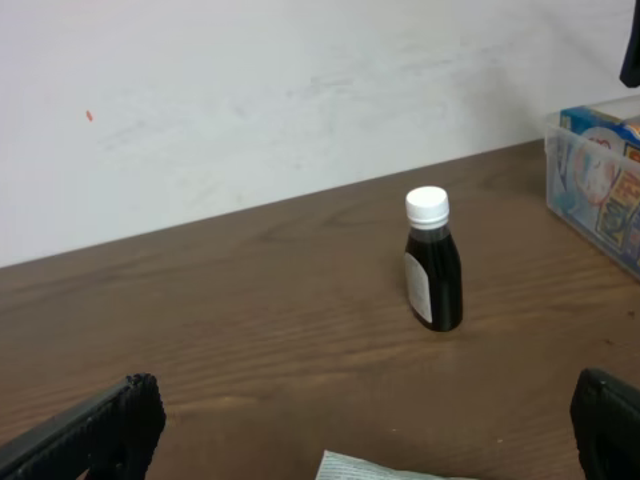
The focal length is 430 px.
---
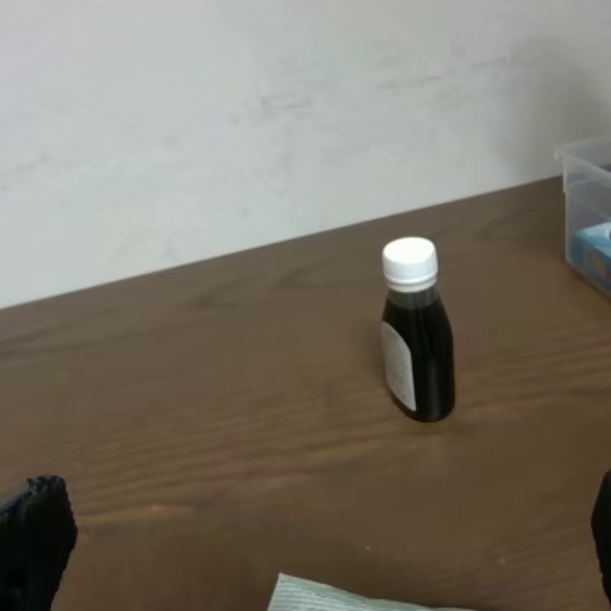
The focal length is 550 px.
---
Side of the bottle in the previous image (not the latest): right.
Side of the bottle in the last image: right.
